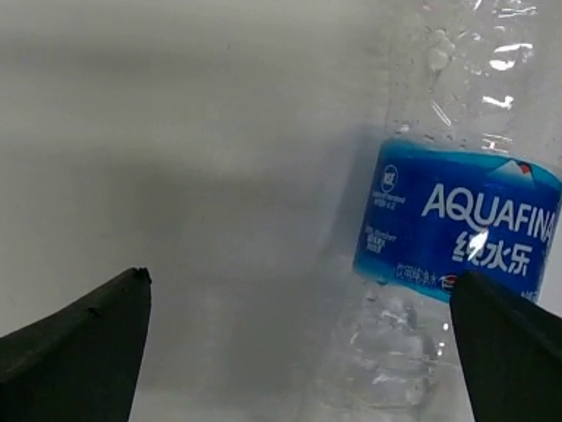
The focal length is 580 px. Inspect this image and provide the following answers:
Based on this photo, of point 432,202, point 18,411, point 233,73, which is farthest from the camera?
point 233,73

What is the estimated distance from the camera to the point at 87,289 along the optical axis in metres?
0.21

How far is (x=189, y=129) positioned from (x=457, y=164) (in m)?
0.09

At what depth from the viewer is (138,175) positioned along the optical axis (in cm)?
20.7

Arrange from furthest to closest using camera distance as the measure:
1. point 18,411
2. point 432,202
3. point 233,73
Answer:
point 233,73
point 432,202
point 18,411

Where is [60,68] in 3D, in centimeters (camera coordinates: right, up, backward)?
(-7.7, 5.0, -20.5)

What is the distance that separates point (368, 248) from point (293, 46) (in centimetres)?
7.7

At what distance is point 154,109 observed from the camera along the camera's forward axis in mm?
205

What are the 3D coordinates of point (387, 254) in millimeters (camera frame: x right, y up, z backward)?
(33, -13, -175)

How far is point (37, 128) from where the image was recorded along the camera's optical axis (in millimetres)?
206

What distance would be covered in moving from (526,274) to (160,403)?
5.31 inches

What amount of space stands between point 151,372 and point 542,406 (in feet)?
0.50

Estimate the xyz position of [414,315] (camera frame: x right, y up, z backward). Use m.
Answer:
(0.046, -0.036, -0.196)

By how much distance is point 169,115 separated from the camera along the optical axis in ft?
0.67

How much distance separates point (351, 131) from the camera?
0.20m

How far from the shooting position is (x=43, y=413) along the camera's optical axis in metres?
0.09

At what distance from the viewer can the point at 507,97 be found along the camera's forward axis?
0.20 meters

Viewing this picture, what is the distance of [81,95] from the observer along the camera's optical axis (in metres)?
0.20

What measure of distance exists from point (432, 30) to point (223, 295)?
0.394ft

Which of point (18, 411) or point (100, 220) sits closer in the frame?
point (18, 411)

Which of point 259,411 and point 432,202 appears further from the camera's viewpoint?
point 259,411

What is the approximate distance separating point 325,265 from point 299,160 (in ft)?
0.13
